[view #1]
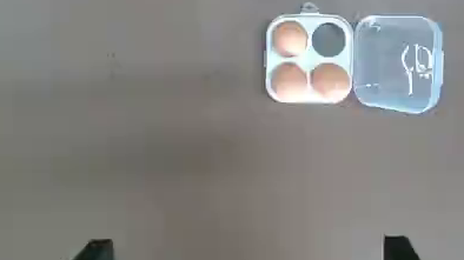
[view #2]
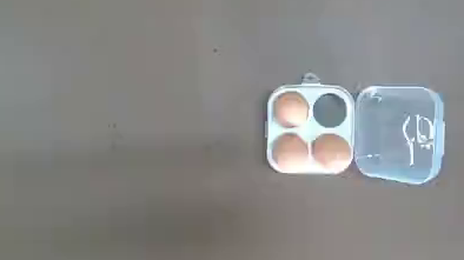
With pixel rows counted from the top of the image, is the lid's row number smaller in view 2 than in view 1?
No.
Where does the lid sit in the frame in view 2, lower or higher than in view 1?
Lower.
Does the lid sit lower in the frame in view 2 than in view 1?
Yes.
